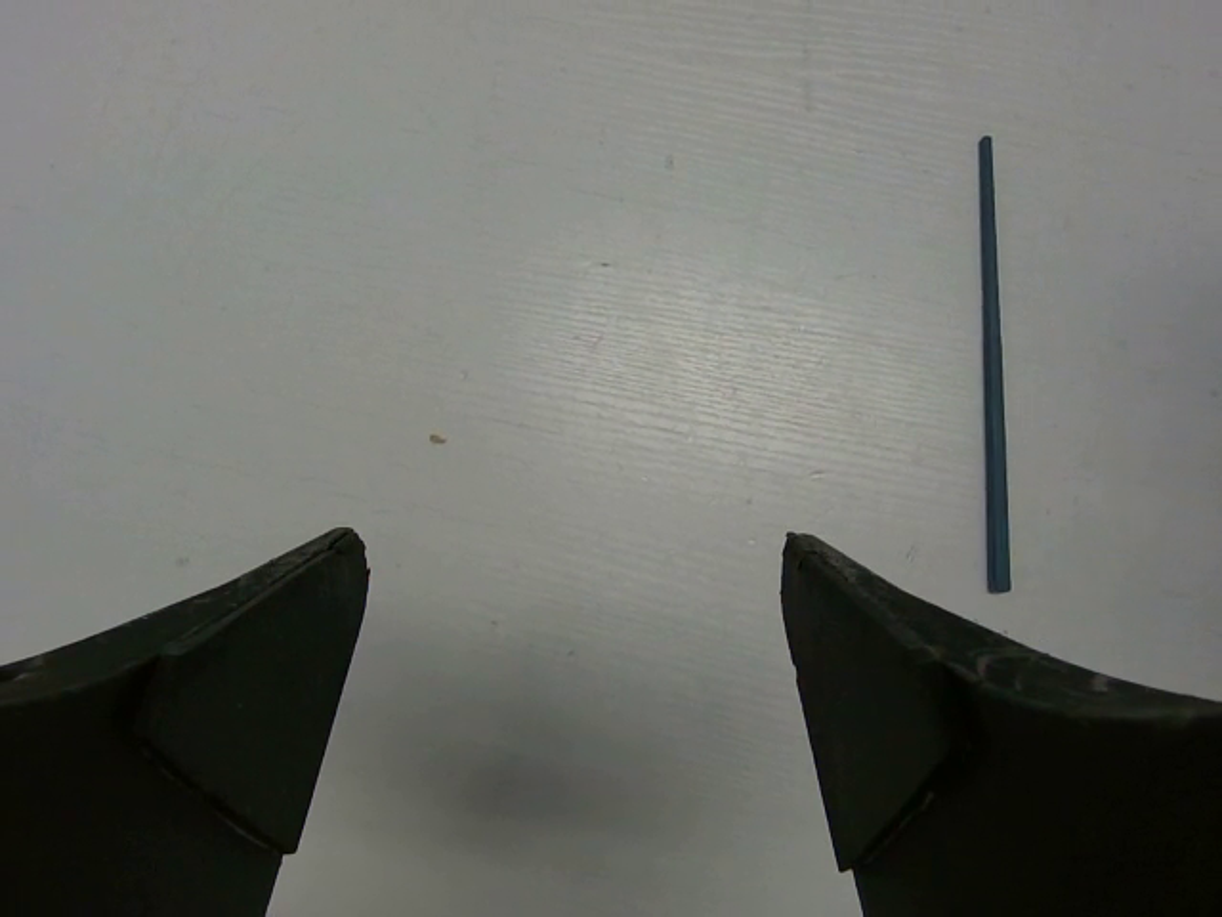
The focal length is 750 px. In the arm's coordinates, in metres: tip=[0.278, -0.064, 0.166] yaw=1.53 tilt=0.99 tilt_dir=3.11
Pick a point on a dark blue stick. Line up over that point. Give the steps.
Dark blue stick: pixel (995, 392)
Spot straight below the gripper: (590, 546)
Error right in the picture ≈ 0.165 m
Error up in the picture ≈ 0.063 m
Picture right, in the arm's axes = (cos(yaw), sin(yaw)) = (cos(1.53), sin(1.53)) = (0.041, 0.999)
Picture up, in the arm's axes = (-sin(yaw), cos(yaw)) = (-0.999, 0.041)
Move = error right × picture right + error up × picture up = 0.165 × (0.041, 0.999) + 0.063 × (-0.999, 0.041) = (-0.056, 0.167) m
Target = tip + move = (0.278, -0.064) + (-0.056, 0.167) = (0.222, 0.103) m
Distance to move = √((-0.056)² + 0.167²) = 0.176 m
Lined up before the move (within 0.02 m)? 0.176 ≥ 0.02, so no
